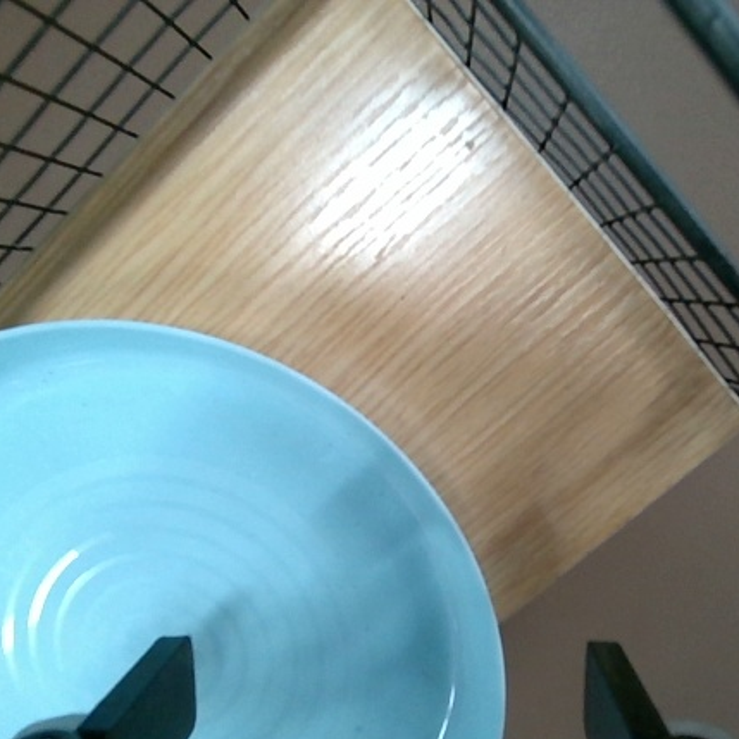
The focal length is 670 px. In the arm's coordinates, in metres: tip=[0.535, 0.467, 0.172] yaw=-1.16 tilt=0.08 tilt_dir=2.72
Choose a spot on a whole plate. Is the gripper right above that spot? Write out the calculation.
Whole plate: at (109, 486)
Spot straight below the gripper: (400, 637)
Gap right in the image ≈ -0.074 m
Gap up in the image ≈ 0.041 m
Image right, in the arm's axes = (cos(yaw), sin(yaw)) = (cos(-1.16), sin(-1.16)) = (0.399, -0.917)
Image up, in the arm's axes = (-sin(yaw), cos(yaw)) = (0.917, 0.399)
Move = gap right * image right + gap up * image up = -0.074 * (0.399, -0.917) + 0.041 * (0.917, 0.399) = (0.008, 0.084) m
Target = tip + move = (0.535, 0.467) + (0.008, 0.084) = (0.543, 0.551) m
Distance to move = sqrt(0.008^2 + 0.084^2) = 0.084 m
Lined up (within 0.02 m)? 0.084 >= 0.02, so no
